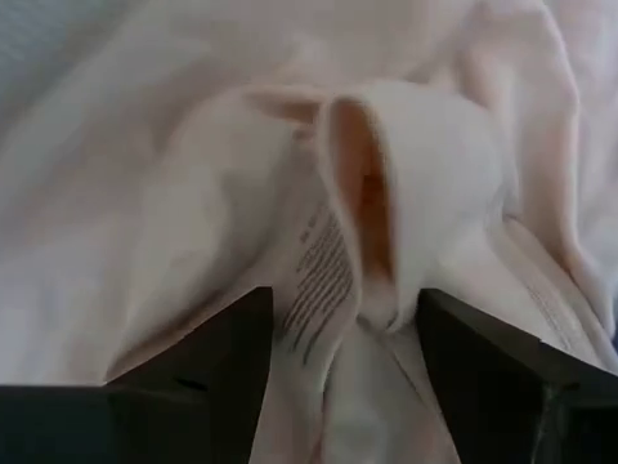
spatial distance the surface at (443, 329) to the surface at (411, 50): 7.5 cm
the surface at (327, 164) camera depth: 10.0 cm
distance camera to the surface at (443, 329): 8.8 cm
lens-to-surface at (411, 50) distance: 11.6 cm
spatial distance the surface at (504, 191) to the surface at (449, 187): 2.0 cm
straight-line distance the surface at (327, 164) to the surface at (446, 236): 3.3 cm
